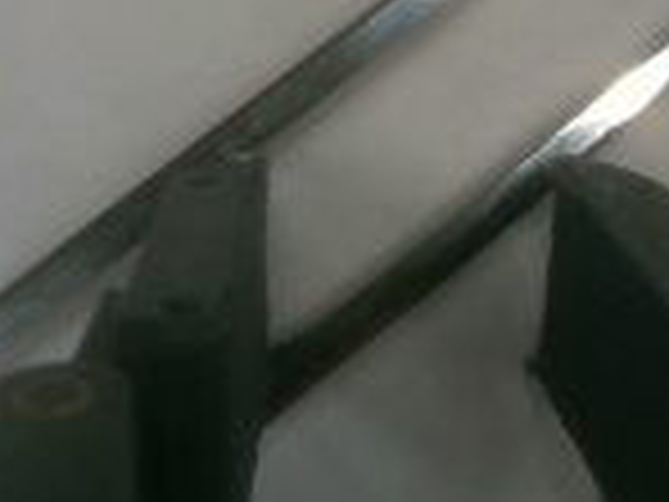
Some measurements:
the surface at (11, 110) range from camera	11 centimetres.
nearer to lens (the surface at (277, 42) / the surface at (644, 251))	The surface at (644, 251).
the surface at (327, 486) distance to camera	12 centimetres.
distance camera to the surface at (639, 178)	9 centimetres.
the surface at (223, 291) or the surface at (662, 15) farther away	The surface at (662, 15).
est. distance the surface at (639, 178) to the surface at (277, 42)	4 centimetres.
